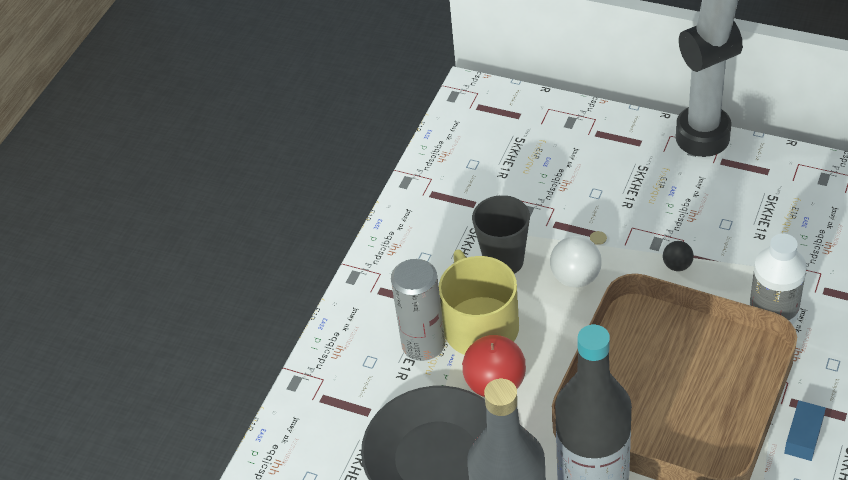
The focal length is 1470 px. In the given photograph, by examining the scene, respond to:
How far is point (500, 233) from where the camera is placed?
1843 mm

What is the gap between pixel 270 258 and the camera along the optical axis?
9.084 ft

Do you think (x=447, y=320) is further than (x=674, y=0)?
No

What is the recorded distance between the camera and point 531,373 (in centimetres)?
173.0

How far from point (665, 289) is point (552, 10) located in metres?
0.444

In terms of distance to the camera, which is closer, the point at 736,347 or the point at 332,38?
the point at 736,347

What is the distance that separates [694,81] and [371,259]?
46.6 cm

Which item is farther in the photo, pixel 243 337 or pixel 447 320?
pixel 243 337

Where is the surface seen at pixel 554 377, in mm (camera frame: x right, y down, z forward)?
(153, 161, 1724)

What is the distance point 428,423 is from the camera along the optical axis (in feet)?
5.551

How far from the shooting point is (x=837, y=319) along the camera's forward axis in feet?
5.722

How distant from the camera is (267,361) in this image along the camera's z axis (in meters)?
2.611

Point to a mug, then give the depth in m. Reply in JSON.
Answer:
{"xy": [478, 296], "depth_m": 1.805}

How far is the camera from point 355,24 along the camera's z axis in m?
3.186

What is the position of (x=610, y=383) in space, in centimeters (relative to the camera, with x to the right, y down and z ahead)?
(18.1, 13.9, 142.9)

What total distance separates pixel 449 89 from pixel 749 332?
571 mm

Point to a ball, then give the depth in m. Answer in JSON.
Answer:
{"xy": [575, 261], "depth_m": 1.763}

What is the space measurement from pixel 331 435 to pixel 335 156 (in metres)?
1.294

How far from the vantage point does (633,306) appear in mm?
1778
